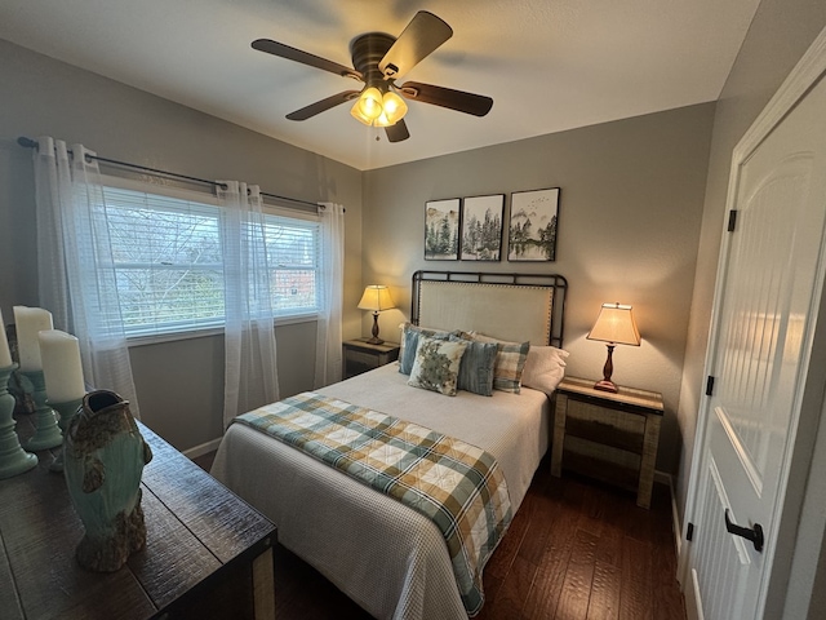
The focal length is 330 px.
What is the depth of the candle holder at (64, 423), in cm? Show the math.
Edges: (73, 400), (52, 471)
Physical size ≈ 19.1 cm
Size in the image = √((73 - 52)² + (471 - 400)²) = 74 px
Distance = focal length · physical size / size in the image = 330 · 19.1 / 74 = 85.2 cm
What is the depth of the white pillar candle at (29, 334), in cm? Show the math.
Edges: (30, 306), (37, 371)
Physical size ≈ 20.0 cm
Size in the image = √((37 - 30)² + (371 - 306)²) = 65 px
Distance = focal length · physical size / size in the image = 330 · 20.0 / 65 = 101.5 cm
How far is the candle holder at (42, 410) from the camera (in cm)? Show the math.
Edges: (38, 370), (44, 450)
Physical size ≈ 24.8 cm
Size in the image = √((44 - 38)² + (450 - 370)²) = 80 px
Distance = focal length · physical size / size in the image = 330 · 24.8 / 80 = 102.3 cm
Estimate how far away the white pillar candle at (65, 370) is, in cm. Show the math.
Edges: (56, 329), (66, 402)
Physical size ≈ 18.5 cm
Size in the image = √((66 - 56)² + (402 - 329)²) = 74 px
Distance = focal length · physical size / size in the image = 330 · 18.5 / 74 = 82.5 cm
